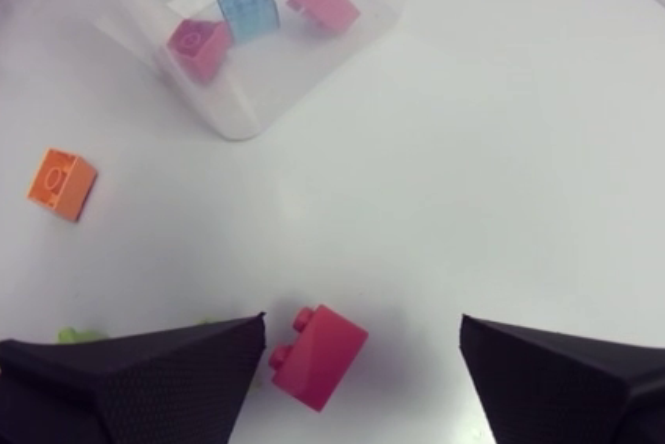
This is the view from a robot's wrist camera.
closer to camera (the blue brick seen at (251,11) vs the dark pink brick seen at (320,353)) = The dark pink brick.
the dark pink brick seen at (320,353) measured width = 1.9 cm.
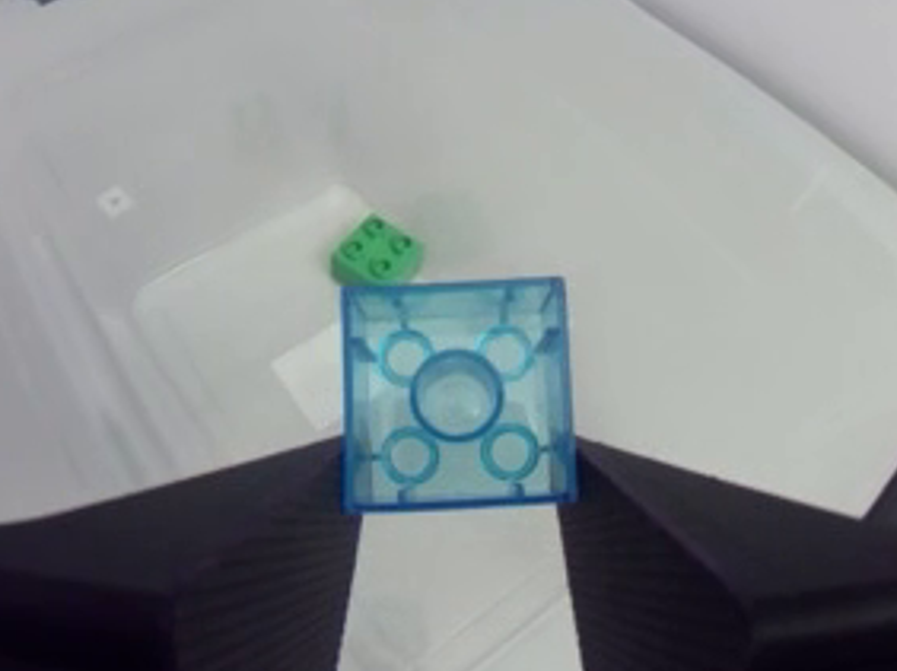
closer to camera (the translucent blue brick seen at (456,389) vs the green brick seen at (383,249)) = The translucent blue brick.
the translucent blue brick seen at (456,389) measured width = 3.2 cm.
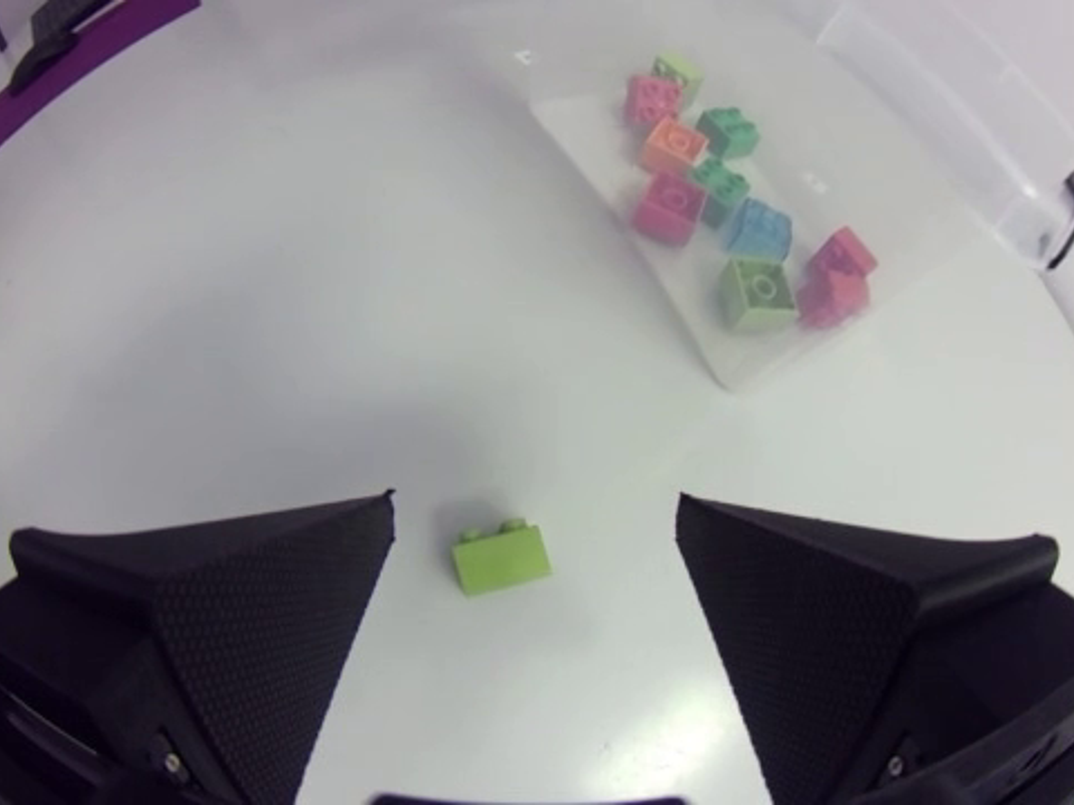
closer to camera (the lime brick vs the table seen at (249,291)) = The lime brick.
